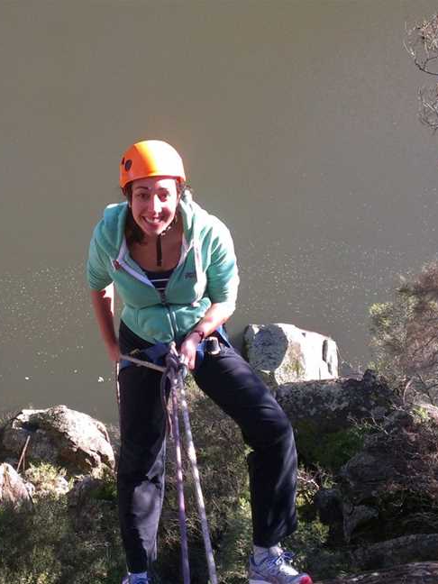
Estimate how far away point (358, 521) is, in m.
4.113
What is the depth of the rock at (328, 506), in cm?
446.9
